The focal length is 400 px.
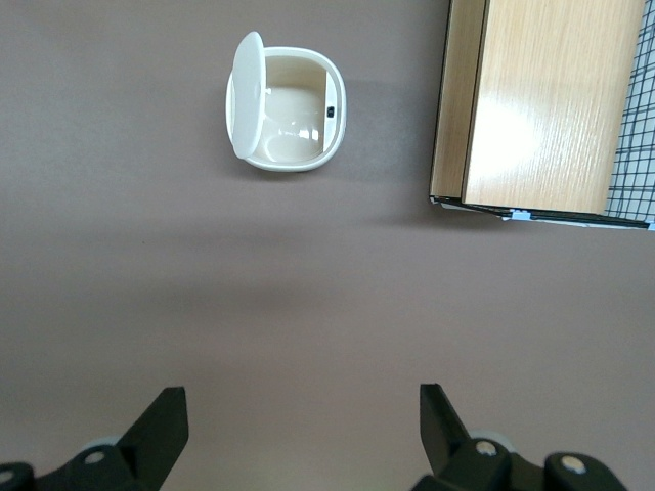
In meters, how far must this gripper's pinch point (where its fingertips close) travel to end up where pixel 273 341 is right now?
0.479

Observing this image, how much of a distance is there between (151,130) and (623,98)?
0.582m

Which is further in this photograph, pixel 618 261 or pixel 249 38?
pixel 618 261

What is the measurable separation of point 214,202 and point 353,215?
0.206 m

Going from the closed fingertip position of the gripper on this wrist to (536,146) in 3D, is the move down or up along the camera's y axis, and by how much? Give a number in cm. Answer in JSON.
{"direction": "up", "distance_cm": 15.8}

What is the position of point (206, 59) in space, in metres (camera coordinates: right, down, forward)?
(-0.175, -0.261, 0.546)

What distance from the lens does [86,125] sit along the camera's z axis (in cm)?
56.1

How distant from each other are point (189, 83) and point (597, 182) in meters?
0.527

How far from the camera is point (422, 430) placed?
0.442 ft

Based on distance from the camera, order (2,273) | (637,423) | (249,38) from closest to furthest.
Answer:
(249,38) → (2,273) → (637,423)

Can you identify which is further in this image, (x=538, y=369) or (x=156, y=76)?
(x=538, y=369)

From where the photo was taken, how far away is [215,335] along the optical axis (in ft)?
2.019

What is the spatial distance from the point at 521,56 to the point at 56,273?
686mm

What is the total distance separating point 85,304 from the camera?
1.988 ft

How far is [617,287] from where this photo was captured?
23.88 inches

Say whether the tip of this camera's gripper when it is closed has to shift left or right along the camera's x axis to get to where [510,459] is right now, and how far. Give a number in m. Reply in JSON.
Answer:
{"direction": "right", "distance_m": 0.051}

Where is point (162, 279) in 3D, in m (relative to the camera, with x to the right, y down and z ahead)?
(-0.259, 0.051, 0.600)

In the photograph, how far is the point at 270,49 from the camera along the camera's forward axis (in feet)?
1.377

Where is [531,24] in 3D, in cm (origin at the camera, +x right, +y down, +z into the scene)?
(20.0, -22.3, 39.1)

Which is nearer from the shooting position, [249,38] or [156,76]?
[249,38]

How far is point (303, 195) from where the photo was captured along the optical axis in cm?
57.9

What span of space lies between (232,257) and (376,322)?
241 millimetres

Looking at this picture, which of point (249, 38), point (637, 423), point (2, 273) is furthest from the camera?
point (637, 423)

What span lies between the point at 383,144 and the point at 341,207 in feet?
0.355

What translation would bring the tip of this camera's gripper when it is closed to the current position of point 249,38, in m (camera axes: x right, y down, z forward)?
(-0.074, -0.264, 0.241)

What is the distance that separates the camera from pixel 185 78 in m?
0.551

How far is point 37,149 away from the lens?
0.566 metres
